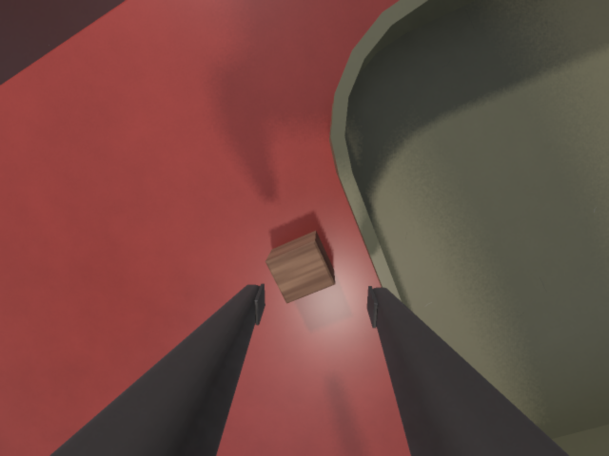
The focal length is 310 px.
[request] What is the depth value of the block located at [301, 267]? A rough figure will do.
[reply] 7 inches.
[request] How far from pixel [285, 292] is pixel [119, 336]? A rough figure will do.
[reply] 6 inches.
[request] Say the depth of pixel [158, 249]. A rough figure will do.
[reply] 8 inches.
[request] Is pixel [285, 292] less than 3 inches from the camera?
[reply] No.
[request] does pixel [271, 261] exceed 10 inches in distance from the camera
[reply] No.
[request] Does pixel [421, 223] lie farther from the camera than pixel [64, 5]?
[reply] No.
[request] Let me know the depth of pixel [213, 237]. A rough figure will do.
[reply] 8 inches.
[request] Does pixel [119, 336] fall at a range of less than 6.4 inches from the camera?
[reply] No.
